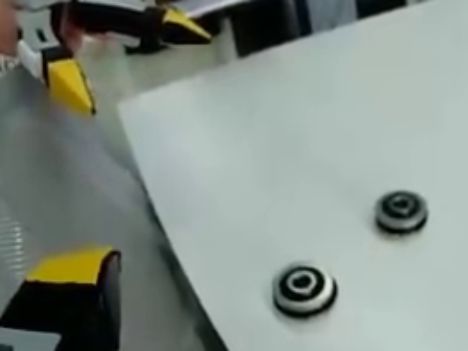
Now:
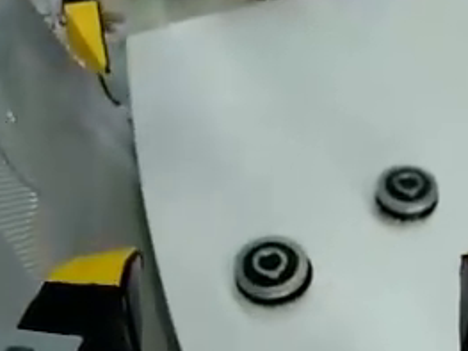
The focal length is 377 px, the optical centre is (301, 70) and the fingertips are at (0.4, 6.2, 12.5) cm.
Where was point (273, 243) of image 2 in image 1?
[302, 267]
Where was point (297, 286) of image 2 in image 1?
[326, 299]
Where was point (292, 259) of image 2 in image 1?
[319, 278]
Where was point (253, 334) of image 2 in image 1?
[296, 342]
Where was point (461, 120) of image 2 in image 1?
[439, 145]
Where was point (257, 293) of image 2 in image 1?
[293, 308]
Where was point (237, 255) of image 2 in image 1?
[273, 280]
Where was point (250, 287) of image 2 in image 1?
[287, 304]
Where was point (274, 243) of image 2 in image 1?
[303, 267]
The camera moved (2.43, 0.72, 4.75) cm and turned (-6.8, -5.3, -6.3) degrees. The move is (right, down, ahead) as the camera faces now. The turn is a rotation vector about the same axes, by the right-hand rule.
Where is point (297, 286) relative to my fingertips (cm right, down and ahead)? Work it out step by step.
In image 1: (326, 299)
Lens distortion: large, but it has little effect on this depth
Corrected for the turn = (326, 299) rotated by (6.8, 5.3, 6.3) degrees = (337, 246)
Shift in x = 337 - 297 = 40 px
Pixels from centre = 337 - 301 = 36 px
Depth = (focal length * move right - pixels from centre * move ahead) / shift = (377 * 2.43 - 36 * 4.75) / 40 = (916.11 - 171) / 40 = 745.11 / 40 = 18.6 cm
Right of the camera ≈ -0.2 cm
Down from the camera ≈ 12.0 cm
From the fingertips = (right, down, depth) - fingertips = (-0.2, 12.0, 18.6) - (0.4, 6.2, 12.5) = (-0.6, 5.8, 6.1) cm
Between the fingers? no
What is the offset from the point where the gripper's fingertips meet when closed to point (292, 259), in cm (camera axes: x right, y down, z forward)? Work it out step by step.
In image 1: (319, 278)
Lens distortion: large, but it has little effect on this depth
Corrected for the turn = (319, 278) rotated by (6.8, 5.3, 6.3) degrees = (333, 227)
Shift in x = 333 - 292 = 41 px
Pixels from centre = 333 - 301 = 32 px
Depth = (focal length * move right - pixels from centre * move ahead) / shift = (377 * 2.43 - 32 * 4.75) / 41 = (916.11 - 152) / 41 = 764.11 / 41 = 18.6 cm
Right of the camera ≈ -0.5 cm
Down from the camera ≈ 10.2 cm
From the fingertips = (right, down, depth) - fingertips = (-0.5, 10.2, 18.6) - (0.4, 6.2, 12.5) = (-0.9, 4.0, 6.1) cm
Between the fingers? no
